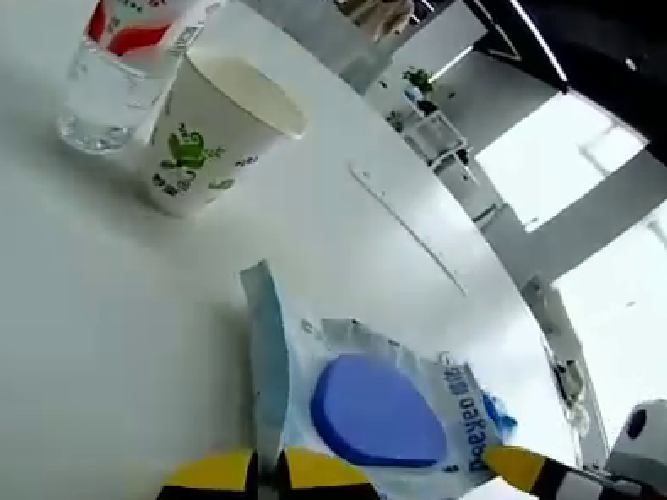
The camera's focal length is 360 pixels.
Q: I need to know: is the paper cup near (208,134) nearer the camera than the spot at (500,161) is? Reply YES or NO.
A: YES
